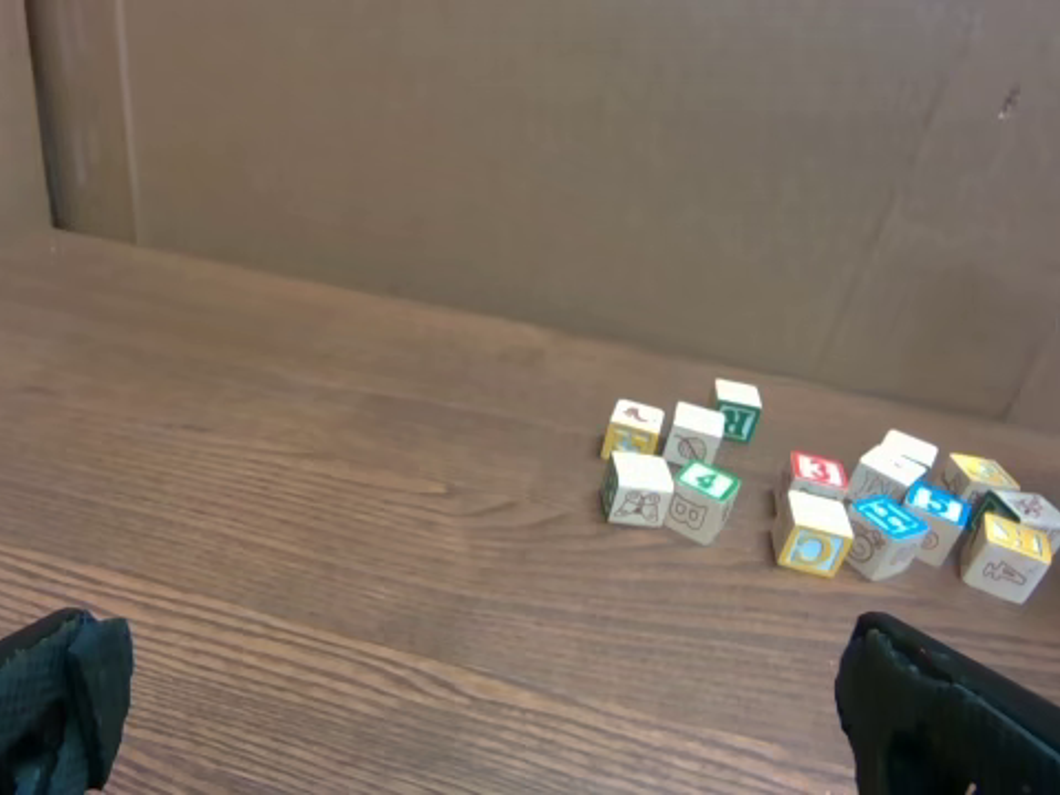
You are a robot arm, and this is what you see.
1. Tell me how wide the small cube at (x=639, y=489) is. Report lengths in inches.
~1.4 inches
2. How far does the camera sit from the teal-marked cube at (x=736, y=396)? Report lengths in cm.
~48.8 centimeters
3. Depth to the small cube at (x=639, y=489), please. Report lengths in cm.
~38.6 centimeters
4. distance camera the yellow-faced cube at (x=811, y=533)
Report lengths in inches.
~14.7 inches
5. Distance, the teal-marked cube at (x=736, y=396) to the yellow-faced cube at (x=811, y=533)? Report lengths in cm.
~13.7 centimeters
